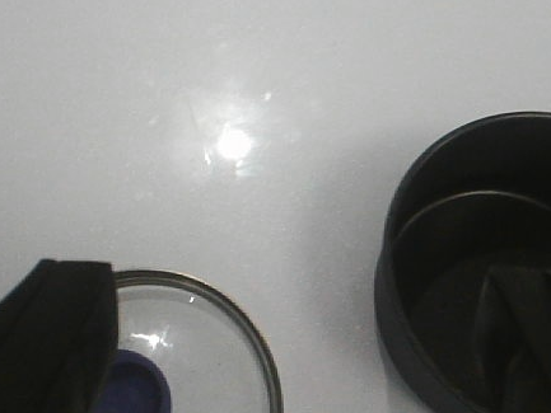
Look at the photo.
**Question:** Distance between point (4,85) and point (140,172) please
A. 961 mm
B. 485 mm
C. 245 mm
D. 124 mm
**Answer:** D.

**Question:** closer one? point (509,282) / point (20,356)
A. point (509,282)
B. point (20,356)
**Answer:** B.

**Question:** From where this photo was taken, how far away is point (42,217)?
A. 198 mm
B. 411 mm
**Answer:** B.

